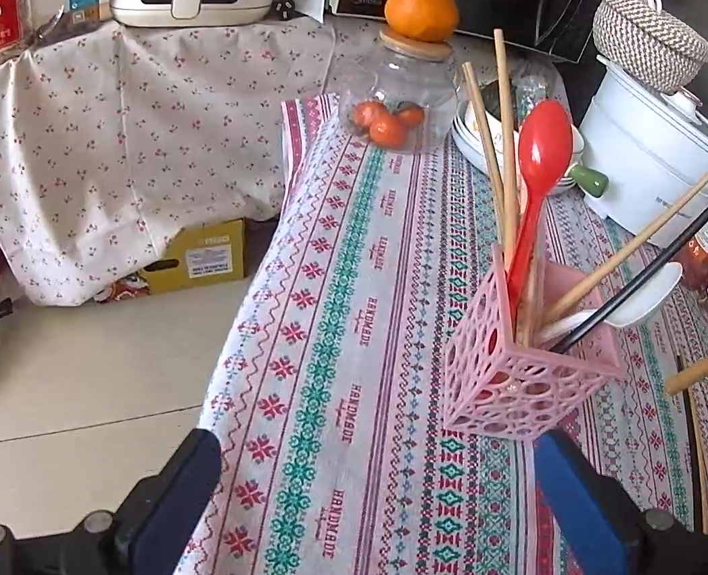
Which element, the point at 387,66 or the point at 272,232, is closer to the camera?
the point at 387,66

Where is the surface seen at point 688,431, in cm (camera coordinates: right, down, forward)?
(30.7, 12.6, 27.2)

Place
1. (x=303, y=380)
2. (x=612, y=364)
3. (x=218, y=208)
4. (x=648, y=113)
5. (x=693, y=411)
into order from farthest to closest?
(x=218, y=208), (x=648, y=113), (x=693, y=411), (x=303, y=380), (x=612, y=364)

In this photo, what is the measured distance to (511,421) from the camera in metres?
0.23

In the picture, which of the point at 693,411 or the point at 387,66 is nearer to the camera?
the point at 693,411

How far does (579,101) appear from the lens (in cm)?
65.9

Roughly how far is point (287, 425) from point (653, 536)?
0.21 m

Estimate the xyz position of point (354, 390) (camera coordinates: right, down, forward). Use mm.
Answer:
(0, 65, 257)

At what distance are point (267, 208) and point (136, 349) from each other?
30.2 cm

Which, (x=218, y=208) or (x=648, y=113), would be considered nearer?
(x=648, y=113)

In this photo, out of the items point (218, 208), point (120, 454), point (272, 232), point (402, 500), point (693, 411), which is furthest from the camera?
point (272, 232)

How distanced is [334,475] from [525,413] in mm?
119

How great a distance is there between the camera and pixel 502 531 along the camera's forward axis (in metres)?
0.21

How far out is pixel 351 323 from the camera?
0.29m

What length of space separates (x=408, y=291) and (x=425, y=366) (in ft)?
0.21

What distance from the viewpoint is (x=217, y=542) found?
0.589 feet

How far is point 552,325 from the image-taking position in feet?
0.73

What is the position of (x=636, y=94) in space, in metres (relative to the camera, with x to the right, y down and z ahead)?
(0.312, -0.227, 0.352)

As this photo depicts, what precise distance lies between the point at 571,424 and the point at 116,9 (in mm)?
674

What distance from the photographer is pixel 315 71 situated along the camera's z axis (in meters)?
0.52

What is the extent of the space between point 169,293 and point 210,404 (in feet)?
1.54

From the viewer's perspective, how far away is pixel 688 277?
1.340 feet

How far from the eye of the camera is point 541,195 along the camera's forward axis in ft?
0.62
